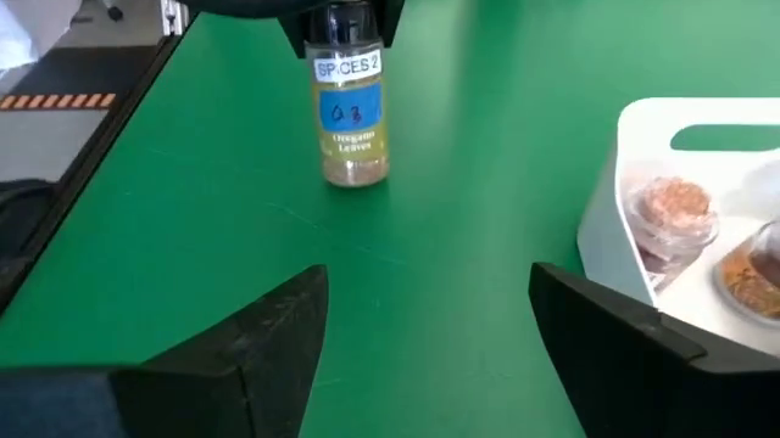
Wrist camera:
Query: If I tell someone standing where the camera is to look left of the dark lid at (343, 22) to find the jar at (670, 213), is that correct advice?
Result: no
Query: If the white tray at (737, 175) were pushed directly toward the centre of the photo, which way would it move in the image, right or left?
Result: left
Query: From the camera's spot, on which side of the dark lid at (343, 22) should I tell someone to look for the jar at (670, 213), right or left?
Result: right
